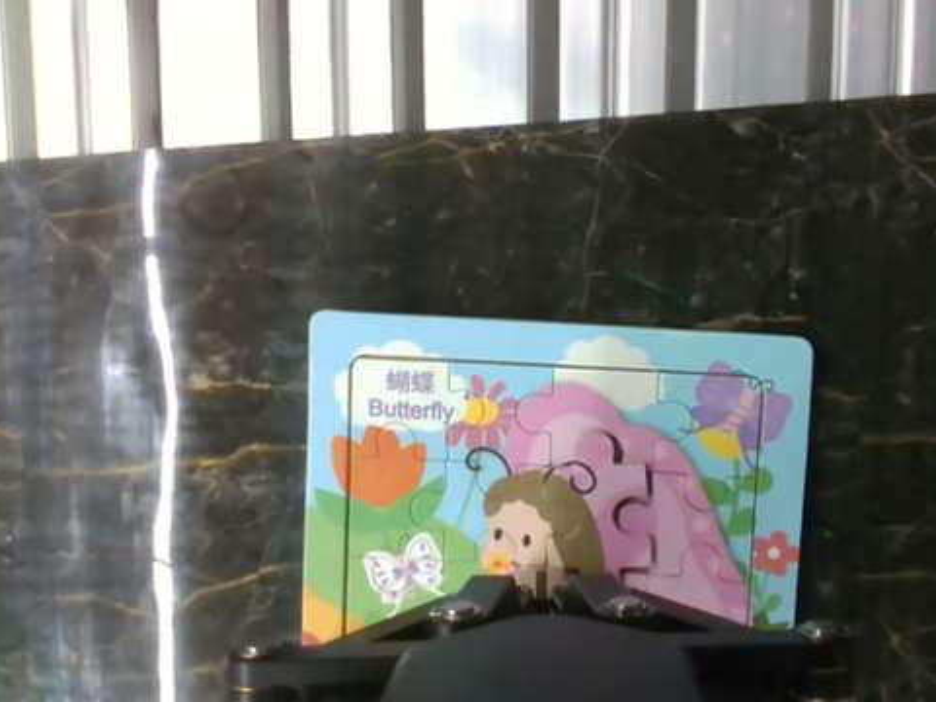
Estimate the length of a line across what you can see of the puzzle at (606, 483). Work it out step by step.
True size ≈ 14.7 cm
Endpoints: (309, 476), (802, 489)
Size in the image = sqrt((802 - 309)^2 + (489 - 476)^2) = 493 px
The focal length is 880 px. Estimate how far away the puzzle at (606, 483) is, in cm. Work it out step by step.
Depth = focal length * true size / size in the image = 880 * 14.7 / 493 = 26.2 cm
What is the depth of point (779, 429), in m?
0.256
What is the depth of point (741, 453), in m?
0.257
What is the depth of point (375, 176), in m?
0.260
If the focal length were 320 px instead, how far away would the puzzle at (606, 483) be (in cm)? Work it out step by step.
Depth = focal length * true size / size in the image = 320 * 14.7 / 493 = 9.5 cm
